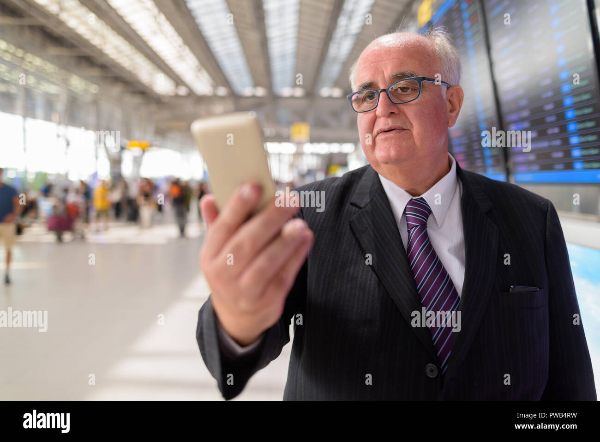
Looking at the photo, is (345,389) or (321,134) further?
(321,134)

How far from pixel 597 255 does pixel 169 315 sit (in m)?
5.11

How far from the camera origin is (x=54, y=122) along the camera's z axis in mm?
16453

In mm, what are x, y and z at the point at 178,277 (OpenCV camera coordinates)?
(-2384, 1108, 7945)

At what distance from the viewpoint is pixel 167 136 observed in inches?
1326

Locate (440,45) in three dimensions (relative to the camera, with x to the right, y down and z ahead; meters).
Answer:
(0.58, -0.72, 1.65)

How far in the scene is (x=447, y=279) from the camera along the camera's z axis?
4.79 ft

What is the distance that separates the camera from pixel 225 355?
107 cm

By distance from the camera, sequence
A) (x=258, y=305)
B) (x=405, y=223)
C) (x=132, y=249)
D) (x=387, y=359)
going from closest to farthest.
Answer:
(x=258, y=305), (x=387, y=359), (x=405, y=223), (x=132, y=249)

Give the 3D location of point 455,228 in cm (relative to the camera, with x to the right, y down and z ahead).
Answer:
(61, 3, 159)

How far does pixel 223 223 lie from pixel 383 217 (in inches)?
35.7

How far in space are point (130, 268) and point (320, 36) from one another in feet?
45.9

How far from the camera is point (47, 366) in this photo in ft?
13.6

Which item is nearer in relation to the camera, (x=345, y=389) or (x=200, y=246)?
(x=345, y=389)

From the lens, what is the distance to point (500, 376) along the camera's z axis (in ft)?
4.38

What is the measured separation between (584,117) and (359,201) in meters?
1.42

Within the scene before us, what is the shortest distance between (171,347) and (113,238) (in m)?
10.2

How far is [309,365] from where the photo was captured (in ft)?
4.62

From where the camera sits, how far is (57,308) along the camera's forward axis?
235 inches

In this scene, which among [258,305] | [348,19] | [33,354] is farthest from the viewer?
[348,19]

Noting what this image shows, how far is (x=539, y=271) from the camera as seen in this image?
1484 mm

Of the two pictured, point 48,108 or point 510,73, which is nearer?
point 510,73

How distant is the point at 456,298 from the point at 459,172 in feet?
1.91
